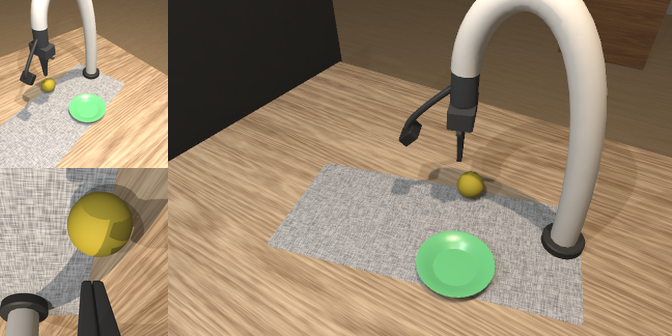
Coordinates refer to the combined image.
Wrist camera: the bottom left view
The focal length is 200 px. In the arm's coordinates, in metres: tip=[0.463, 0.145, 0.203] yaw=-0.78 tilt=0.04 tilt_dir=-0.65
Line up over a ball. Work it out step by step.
Ball: pixel (99, 224)
Spot straight below the gripper: (73, 183)
Offset right in the image ≈ 0.018 m
Offset up in the image ≈ -0.009 m
Image right, in the arm's axes = (cos(yaw), sin(yaw)) = (cos(-0.78), sin(-0.78)) = (0.711, -0.703)
Image up, in the arm's axes = (-sin(yaw), cos(yaw)) = (0.703, 0.711)
Move = offset right · image right + offset up · image up = 0.018 · (0.711, -0.703) + (-0.009) · (0.703, 0.711) = (0.006, -0.019) m
New position = tip + move = (0.463, 0.145) + (0.006, -0.019) = (0.469, 0.126) m
Length of the move = √(0.006² + (-0.019)²) = 0.01992 m
Lined up to begin with (within 0.02 m)? 0.01992 < 0.02, so yes
